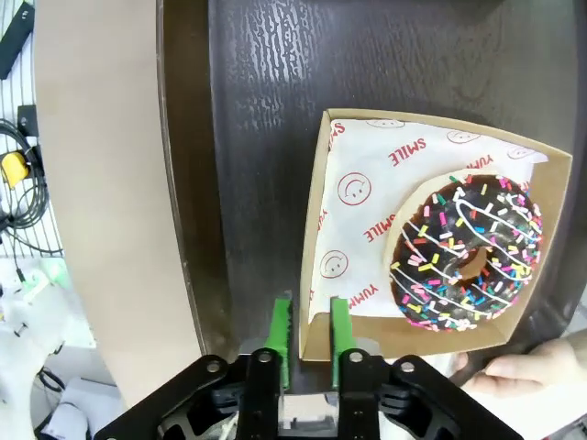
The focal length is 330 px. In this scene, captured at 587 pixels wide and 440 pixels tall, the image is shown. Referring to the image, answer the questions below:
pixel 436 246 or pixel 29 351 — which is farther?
pixel 29 351

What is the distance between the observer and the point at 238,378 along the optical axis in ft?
0.31

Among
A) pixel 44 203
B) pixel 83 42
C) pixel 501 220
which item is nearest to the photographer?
pixel 501 220

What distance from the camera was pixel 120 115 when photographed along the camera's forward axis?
0.35 m

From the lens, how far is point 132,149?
370mm

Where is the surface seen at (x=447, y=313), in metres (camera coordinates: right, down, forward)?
(0.082, 0.046, 0.162)

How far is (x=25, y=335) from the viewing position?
440mm

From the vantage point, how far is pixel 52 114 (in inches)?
13.29

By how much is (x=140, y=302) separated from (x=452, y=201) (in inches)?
17.85

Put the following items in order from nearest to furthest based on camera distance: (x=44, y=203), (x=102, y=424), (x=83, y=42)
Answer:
1. (x=83, y=42)
2. (x=44, y=203)
3. (x=102, y=424)

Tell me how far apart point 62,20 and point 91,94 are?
0.397 feet

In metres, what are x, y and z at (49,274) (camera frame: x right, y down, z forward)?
(-0.519, 0.100, 0.566)

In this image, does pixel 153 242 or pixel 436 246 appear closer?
pixel 436 246

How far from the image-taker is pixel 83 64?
0.32 metres

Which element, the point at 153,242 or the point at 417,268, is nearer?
the point at 417,268

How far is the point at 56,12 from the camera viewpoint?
28.3 centimetres

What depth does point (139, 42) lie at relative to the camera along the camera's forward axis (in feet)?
1.05

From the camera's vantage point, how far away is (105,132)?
357 millimetres

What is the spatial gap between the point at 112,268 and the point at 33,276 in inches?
12.63

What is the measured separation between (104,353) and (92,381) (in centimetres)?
172.4

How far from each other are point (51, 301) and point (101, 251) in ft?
0.93

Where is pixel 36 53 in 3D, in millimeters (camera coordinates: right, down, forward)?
(-345, -233, 301)

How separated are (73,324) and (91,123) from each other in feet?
1.63
